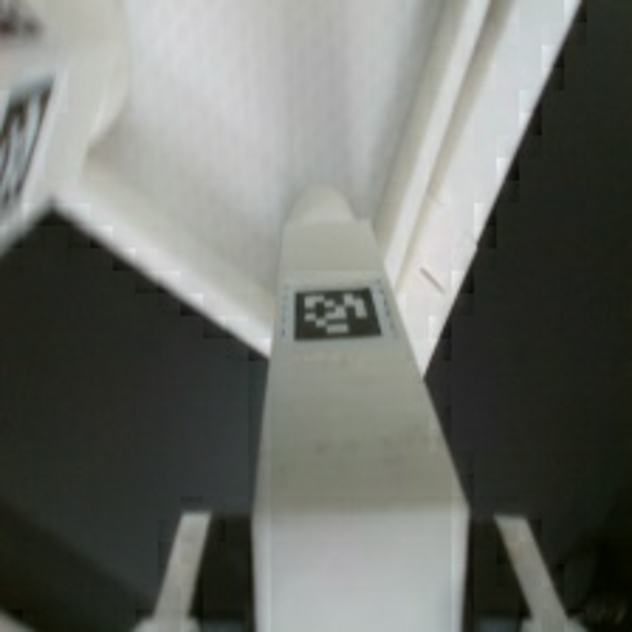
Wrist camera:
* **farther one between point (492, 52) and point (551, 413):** point (551, 413)
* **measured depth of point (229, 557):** 7.9 centimeters
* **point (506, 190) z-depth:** 20.3 centimeters
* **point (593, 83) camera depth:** 19.7 centimeters
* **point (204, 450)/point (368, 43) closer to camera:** point (368, 43)
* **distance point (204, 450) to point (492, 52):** 15.8 centimeters
